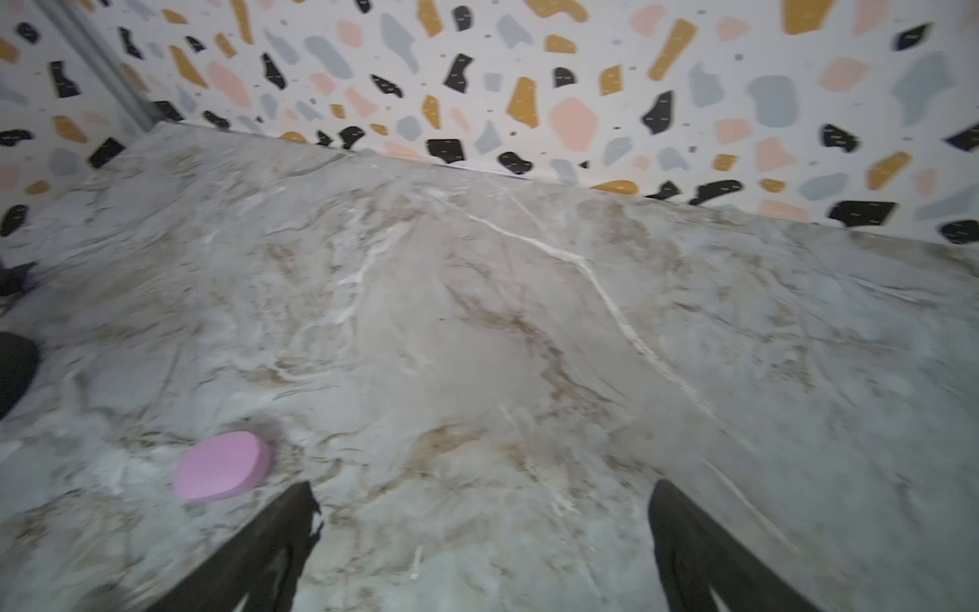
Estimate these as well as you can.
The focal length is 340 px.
<question>the pink charging case at (226, 464), width
Tell me briefly.</question>
<answer>roughly 4.6 centimeters</answer>
